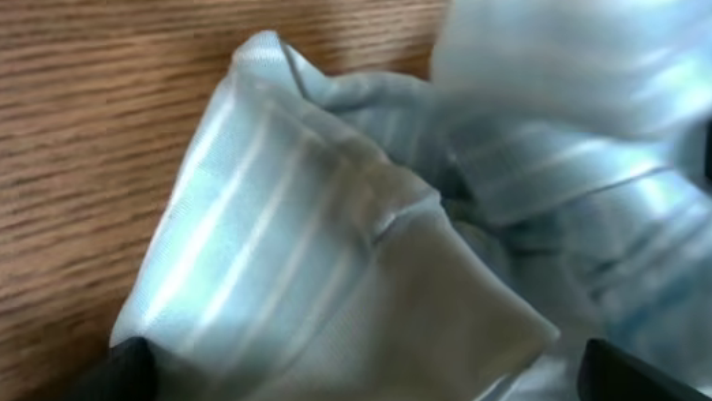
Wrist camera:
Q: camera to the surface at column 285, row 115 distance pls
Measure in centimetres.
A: 9.4 centimetres
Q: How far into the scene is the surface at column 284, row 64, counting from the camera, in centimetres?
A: 10.8 centimetres
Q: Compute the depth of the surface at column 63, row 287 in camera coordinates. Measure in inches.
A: 3.7 inches
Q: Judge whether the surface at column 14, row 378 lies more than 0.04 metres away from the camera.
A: yes
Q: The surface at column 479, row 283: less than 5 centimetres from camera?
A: no
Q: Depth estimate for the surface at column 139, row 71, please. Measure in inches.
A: 4.0 inches
